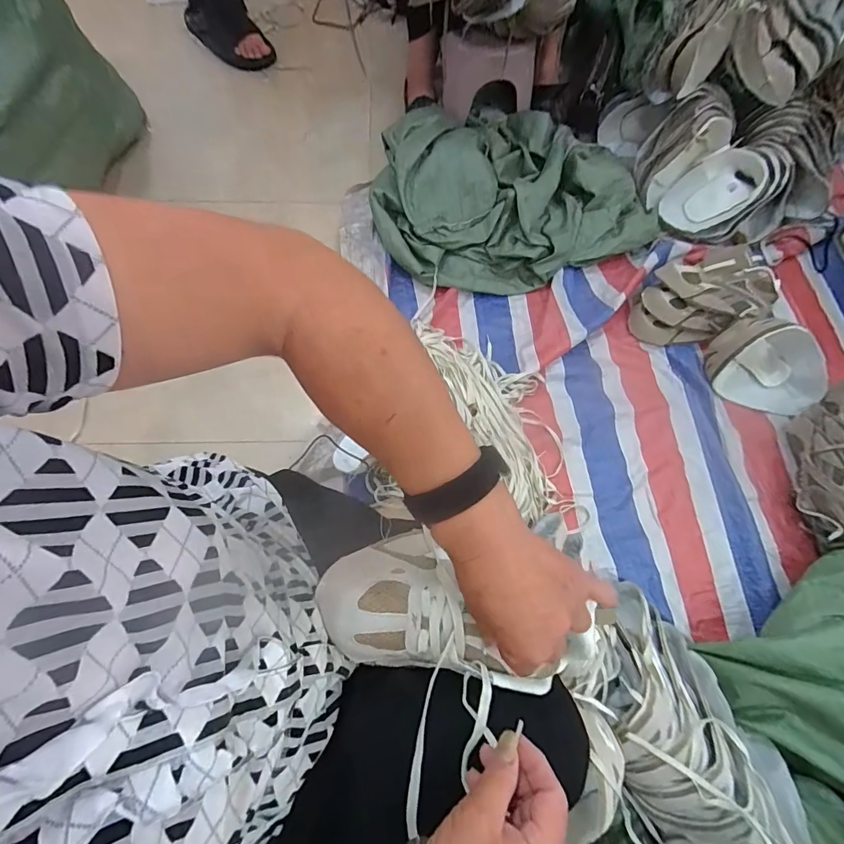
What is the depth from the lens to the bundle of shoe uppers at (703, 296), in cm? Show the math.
Edges: (627, 321), (775, 275)
Real size across the line of sight ~ 32.8 cm
Size in the image = sqrt((775 - 627)**2 + (321 - 275)**2) = 155 px
Focal length ~ 430 px
Distance from the camera = focal length * real size / size in the image = 430 * 32.8 / 155 = 91.0 cm
